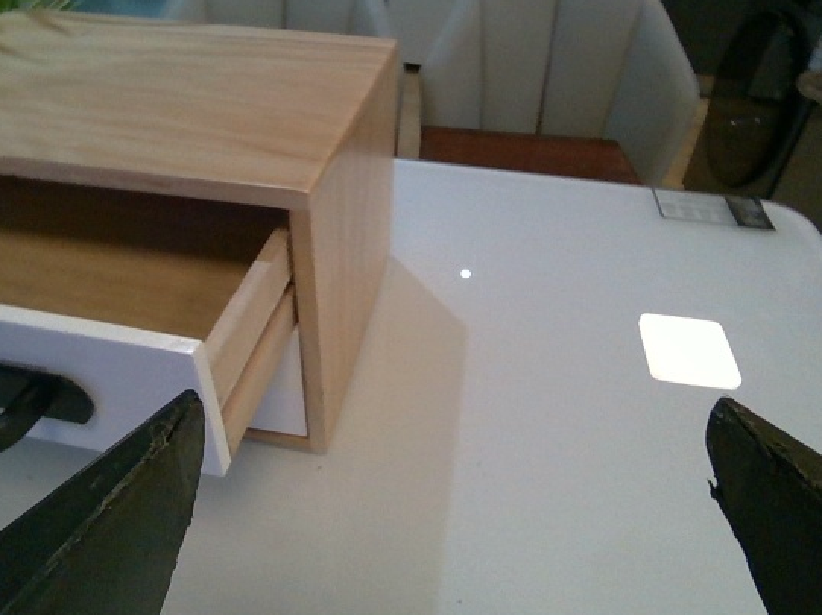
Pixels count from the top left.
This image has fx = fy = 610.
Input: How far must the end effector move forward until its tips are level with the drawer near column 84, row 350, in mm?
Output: 113mm
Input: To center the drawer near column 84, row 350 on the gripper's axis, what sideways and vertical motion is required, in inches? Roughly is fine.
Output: 5in to the left, 3in down
